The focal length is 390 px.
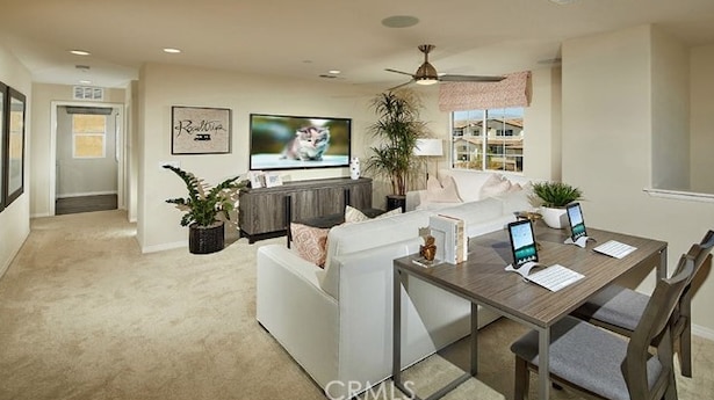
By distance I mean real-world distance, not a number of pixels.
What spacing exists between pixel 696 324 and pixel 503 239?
1.74 meters

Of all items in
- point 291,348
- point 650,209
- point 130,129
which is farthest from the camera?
point 130,129

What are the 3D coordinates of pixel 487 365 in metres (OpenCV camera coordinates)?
(0.80, 1.03, 2.41)

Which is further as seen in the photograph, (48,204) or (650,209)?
(48,204)

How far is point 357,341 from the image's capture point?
2.05 metres

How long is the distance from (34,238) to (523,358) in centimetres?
640

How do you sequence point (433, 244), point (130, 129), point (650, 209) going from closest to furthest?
point (433, 244) < point (650, 209) < point (130, 129)

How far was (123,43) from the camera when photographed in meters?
3.78

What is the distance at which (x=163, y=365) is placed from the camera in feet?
7.85

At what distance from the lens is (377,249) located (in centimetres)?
212

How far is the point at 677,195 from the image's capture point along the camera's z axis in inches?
116

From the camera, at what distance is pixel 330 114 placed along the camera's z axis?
6.38 metres

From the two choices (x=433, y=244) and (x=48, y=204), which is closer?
(x=433, y=244)

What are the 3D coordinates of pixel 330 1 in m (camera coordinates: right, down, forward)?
(-0.18, -1.35, 2.62)

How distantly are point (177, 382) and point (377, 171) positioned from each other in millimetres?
5266

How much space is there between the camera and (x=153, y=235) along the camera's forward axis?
16.0ft

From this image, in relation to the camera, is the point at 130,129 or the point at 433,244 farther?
the point at 130,129

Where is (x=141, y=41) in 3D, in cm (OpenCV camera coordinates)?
(-207, -152, 368)

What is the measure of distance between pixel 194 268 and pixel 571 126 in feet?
13.3

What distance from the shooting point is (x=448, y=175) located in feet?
19.9

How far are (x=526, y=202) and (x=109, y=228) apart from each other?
597 cm

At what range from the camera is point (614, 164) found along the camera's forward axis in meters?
3.29

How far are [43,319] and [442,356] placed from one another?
3024 mm
